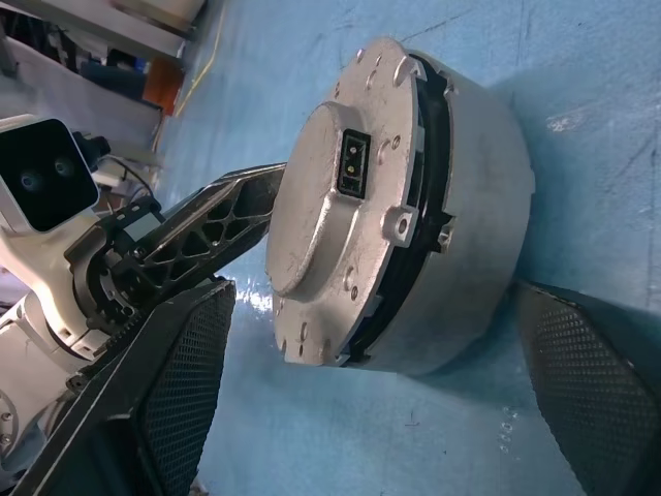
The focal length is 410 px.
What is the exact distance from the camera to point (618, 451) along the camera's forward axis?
0.211ft

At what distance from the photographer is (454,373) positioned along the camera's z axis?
0.118 m

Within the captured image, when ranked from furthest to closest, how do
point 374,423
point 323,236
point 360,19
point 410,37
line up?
point 360,19, point 410,37, point 374,423, point 323,236

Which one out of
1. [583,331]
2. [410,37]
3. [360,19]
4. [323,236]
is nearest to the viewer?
[583,331]

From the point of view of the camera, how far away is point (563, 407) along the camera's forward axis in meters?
0.078

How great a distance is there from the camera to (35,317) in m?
0.183

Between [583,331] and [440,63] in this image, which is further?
[440,63]

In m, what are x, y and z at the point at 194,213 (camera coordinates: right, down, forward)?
(-0.047, -0.013, 0.147)

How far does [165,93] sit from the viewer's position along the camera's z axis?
0.876 metres

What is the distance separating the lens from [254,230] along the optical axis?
149 mm

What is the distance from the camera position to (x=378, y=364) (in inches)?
3.93

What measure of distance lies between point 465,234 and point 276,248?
0.180 feet

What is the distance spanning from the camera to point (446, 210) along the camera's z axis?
83 mm

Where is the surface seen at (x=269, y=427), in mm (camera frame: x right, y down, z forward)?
(-30, 93, 212)

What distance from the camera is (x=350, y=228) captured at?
0.094 m

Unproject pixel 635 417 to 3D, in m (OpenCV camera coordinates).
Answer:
(0.047, 0.026, 0.061)

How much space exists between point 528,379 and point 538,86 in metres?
0.081

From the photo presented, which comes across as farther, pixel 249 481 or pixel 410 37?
pixel 249 481

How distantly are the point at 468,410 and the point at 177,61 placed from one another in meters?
0.924

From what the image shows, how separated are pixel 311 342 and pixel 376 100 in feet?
0.202

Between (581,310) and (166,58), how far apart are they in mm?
936

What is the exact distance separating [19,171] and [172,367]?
136mm

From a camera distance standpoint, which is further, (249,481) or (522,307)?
(249,481)
